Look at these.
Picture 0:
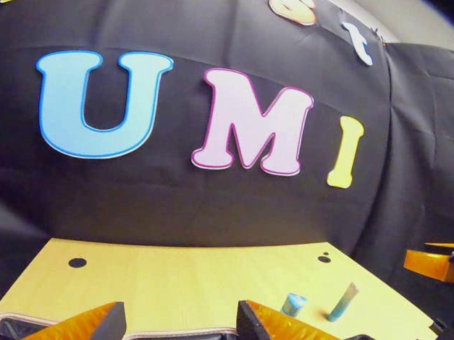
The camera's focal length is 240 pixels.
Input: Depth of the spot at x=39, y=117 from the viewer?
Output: ~420 millimetres
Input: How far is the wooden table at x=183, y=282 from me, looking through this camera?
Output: ~543 millimetres
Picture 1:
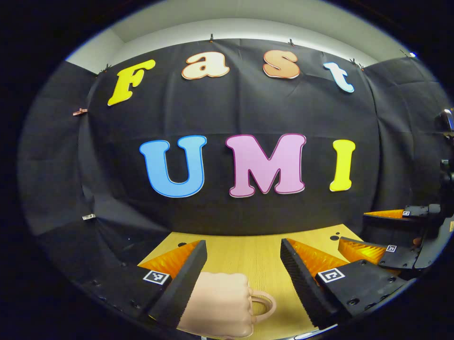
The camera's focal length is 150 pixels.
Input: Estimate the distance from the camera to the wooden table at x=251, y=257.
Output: ~612 millimetres
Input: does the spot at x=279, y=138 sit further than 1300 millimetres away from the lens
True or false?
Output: false
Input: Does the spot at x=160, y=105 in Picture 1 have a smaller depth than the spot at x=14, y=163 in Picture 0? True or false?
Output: false
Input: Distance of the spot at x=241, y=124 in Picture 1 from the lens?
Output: ~642 millimetres
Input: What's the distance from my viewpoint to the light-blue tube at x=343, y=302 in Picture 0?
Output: ~423 millimetres
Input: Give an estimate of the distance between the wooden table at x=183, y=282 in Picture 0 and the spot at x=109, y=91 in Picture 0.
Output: ~585 millimetres
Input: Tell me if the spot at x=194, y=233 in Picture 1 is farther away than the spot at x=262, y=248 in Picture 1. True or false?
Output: true
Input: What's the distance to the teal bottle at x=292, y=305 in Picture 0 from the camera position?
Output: ~373 millimetres
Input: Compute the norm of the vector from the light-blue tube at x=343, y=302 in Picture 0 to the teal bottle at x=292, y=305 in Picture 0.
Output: ~174 millimetres
